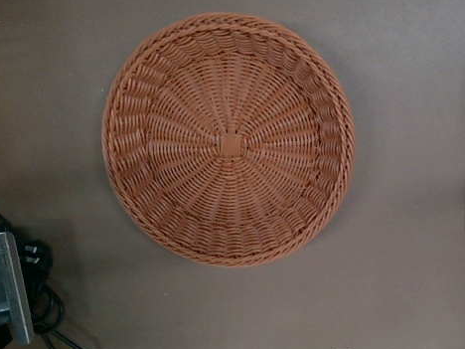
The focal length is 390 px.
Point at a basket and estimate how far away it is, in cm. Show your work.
Pixel: (230, 132)
Edges: (103, 124), (353, 155)
Size in pixels = √((353 − 103)² + (155 − 124)²) = 252 px
True size ≈ 28.8 cm
Distance = focal length × true size ÷ size in pixels = 390 × 28.8 ÷ 252 = 44.6 cm
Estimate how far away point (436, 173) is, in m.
0.515
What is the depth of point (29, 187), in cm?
51.1
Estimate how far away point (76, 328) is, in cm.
57.5
